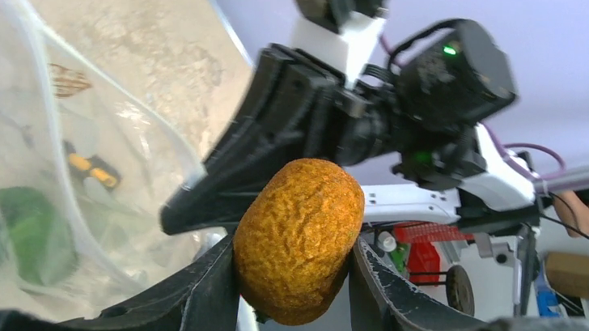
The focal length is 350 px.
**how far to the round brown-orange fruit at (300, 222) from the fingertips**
3.1 cm

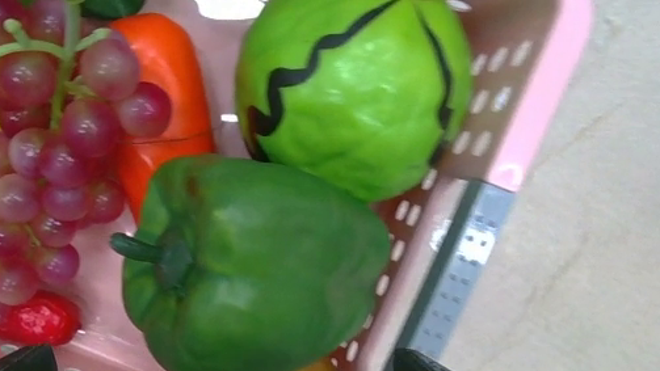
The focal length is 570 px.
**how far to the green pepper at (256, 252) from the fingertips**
2.9 cm

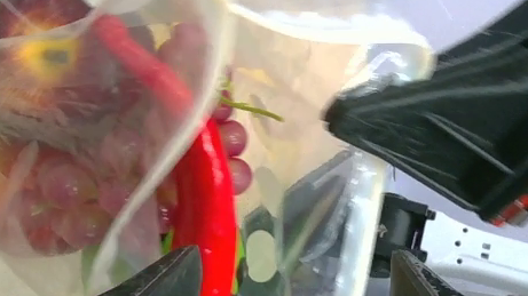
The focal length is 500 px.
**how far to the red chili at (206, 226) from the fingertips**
4.6 cm

